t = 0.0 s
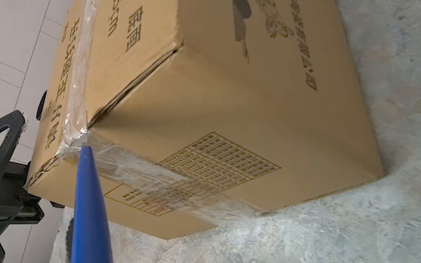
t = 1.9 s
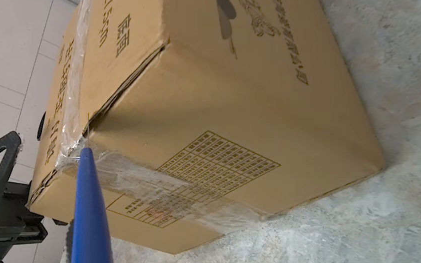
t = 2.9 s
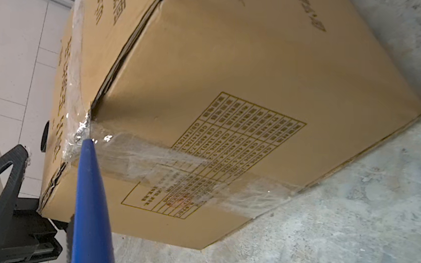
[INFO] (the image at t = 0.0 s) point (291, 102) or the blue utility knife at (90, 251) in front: blue utility knife at (90, 251)
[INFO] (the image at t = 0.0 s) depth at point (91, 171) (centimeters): 13
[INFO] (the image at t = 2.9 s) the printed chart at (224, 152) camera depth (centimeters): 25
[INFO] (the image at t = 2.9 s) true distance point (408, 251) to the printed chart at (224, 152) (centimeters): 11
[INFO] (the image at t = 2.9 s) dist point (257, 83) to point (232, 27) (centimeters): 4
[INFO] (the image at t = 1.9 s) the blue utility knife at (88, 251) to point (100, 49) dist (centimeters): 16
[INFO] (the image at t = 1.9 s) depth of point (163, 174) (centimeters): 25
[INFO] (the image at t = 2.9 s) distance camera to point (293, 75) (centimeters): 21
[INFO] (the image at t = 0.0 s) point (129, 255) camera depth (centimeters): 44
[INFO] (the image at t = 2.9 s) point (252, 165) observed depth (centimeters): 27
